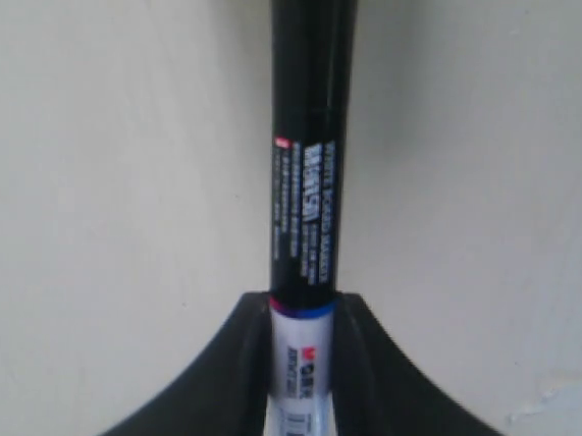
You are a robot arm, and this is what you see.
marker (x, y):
(305, 209)
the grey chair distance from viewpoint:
not in this picture
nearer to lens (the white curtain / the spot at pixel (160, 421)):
not in this picture
